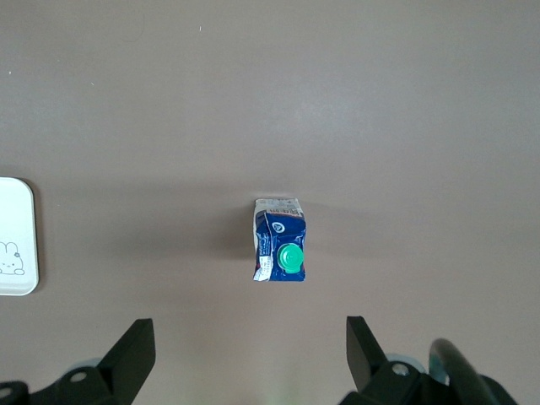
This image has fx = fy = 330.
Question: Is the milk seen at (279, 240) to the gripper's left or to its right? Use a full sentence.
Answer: To line up with the milk seen at (279, 240), the gripper must shift right.

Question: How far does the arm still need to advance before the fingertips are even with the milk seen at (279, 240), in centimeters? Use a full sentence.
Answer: Counting only the direction the gripper points, the milk seen at (279, 240) is ahead of the jaw tips by 24.2 centimeters.

